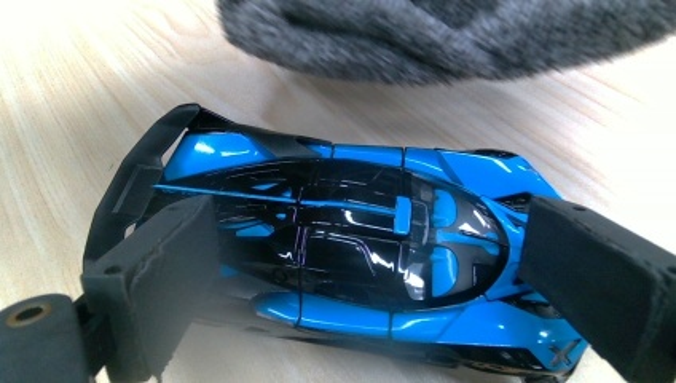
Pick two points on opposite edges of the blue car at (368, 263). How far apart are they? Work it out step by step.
Real size ~ 6.3 cm
Endpoints: (353, 344), (390, 147)
Size in the image = sqrt((390 - 353)**2 + (344 - 147)**2) = 200 px
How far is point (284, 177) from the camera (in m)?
0.11
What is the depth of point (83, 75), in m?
0.19
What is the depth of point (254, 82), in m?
0.18
